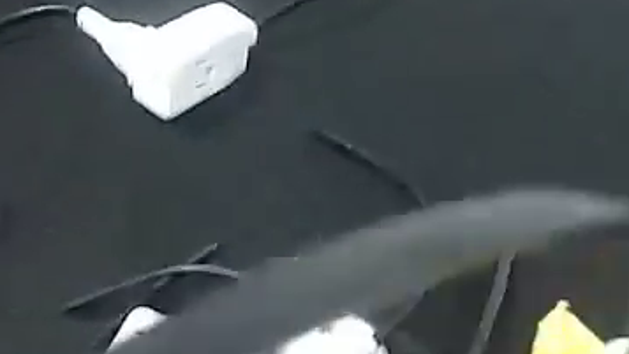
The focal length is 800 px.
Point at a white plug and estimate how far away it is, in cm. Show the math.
Pixel: (175, 64)
Endpoints: (166, 23), (169, 118)
Size in the image = sqrt((169 - 166)^2 + (118 - 23)^2) = 95 px
Real size ≈ 3.7 cm
Distance = focal length * real size / size in the image = 800 * 3.7 / 95 = 31.2 cm
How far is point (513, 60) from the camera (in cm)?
36.7
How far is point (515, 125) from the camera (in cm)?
34.4
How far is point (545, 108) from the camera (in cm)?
35.2
